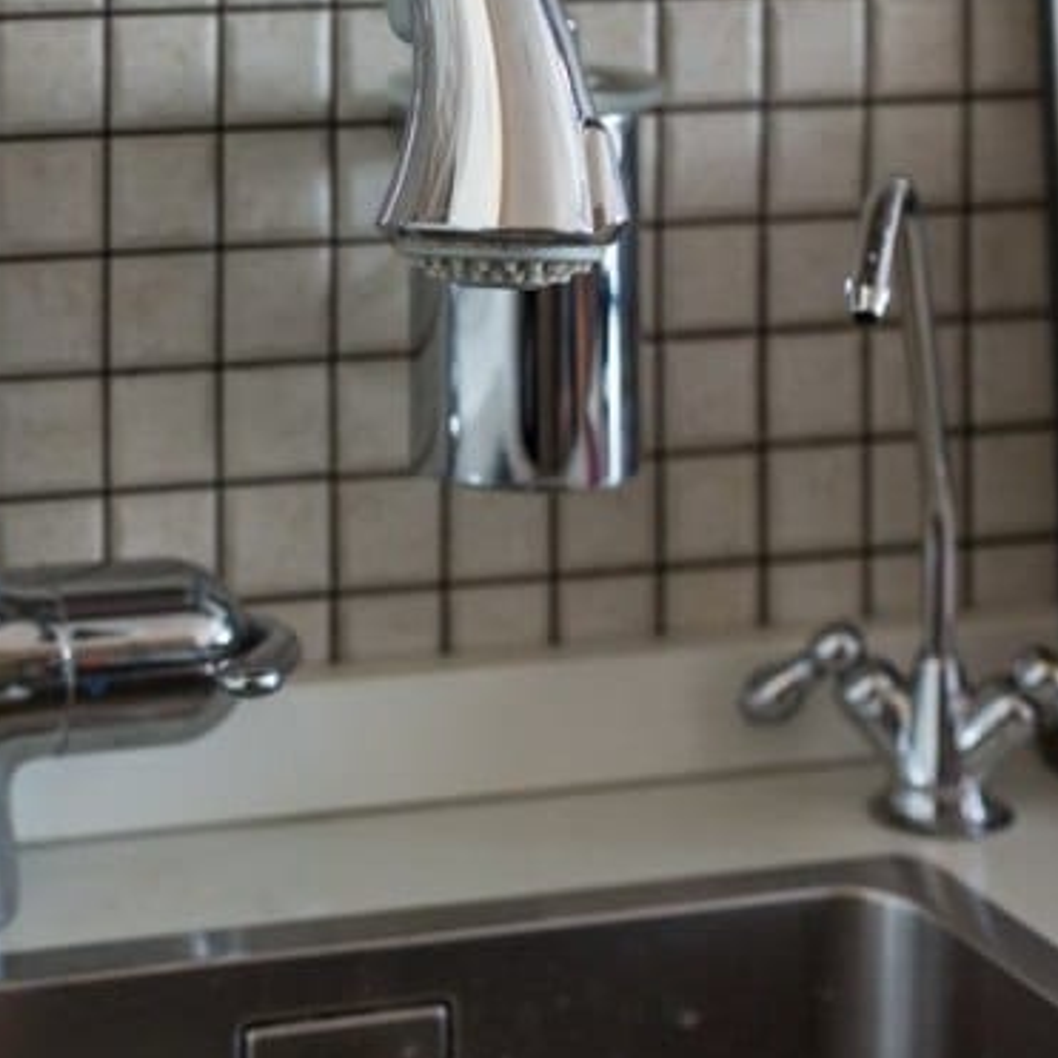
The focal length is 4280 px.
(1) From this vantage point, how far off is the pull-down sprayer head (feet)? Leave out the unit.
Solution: 3.7
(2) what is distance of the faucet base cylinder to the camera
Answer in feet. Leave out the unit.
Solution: 4.7
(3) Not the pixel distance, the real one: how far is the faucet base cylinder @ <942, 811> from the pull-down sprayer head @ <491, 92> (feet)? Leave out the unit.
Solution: 1.4
